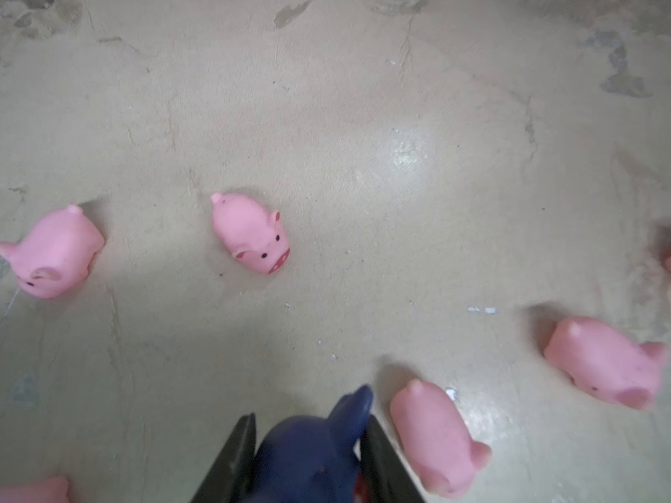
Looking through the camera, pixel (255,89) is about 18.9 cm away.
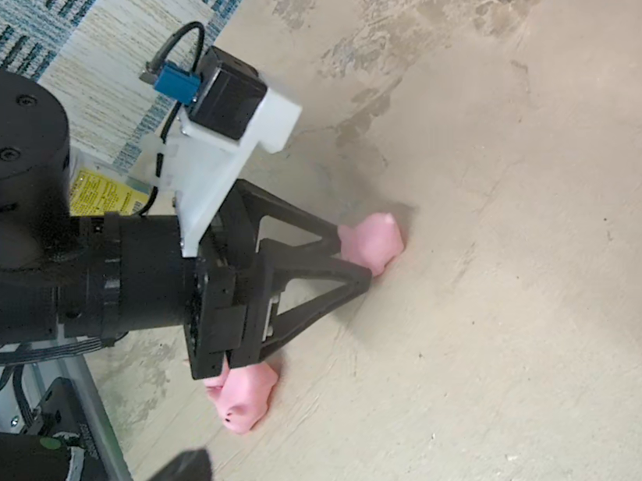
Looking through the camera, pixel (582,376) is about 24.0 cm away.
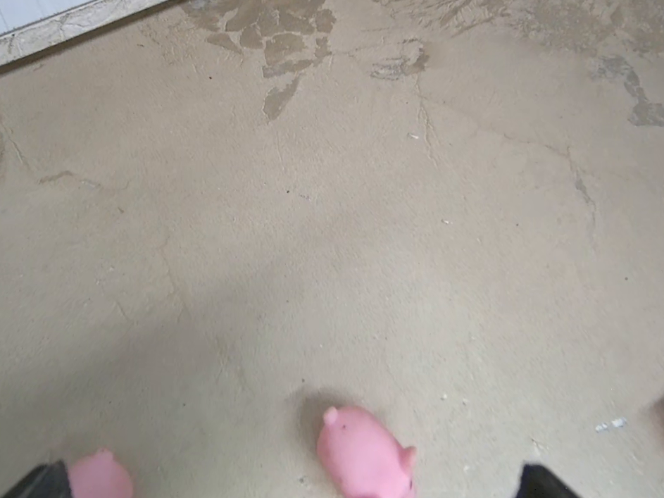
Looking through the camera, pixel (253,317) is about 24.1 cm away.
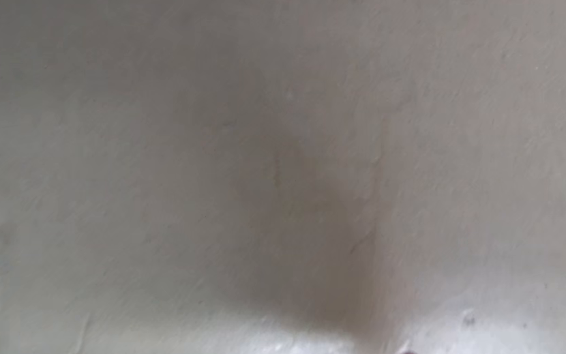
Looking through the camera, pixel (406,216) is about 12.4 cm away.
